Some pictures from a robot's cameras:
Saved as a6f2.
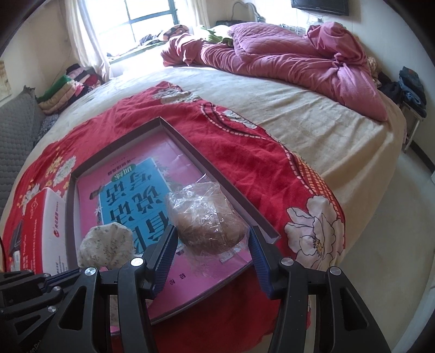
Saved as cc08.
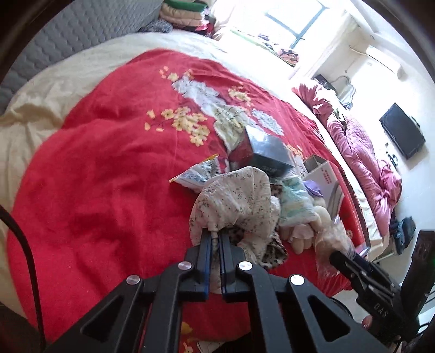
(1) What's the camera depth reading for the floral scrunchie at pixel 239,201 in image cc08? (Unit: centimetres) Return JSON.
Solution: {"value_cm": 12.1}
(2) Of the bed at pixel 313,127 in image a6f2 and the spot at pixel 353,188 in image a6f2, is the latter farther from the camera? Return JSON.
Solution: {"value": false}
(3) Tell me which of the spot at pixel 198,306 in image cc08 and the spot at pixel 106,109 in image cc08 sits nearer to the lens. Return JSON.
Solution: {"value": "spot at pixel 198,306 in image cc08"}
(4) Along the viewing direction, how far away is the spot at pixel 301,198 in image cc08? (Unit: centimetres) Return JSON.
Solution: {"value_cm": 21.4}
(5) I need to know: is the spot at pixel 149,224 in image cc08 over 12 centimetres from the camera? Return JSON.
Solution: {"value": true}
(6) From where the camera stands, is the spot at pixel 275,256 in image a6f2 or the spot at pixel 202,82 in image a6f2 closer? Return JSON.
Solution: {"value": "spot at pixel 275,256 in image a6f2"}
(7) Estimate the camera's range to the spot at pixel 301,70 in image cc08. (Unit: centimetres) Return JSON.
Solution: {"value_cm": 213.9}
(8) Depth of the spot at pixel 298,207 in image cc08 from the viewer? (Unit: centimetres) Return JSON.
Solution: {"value_cm": 21.0}
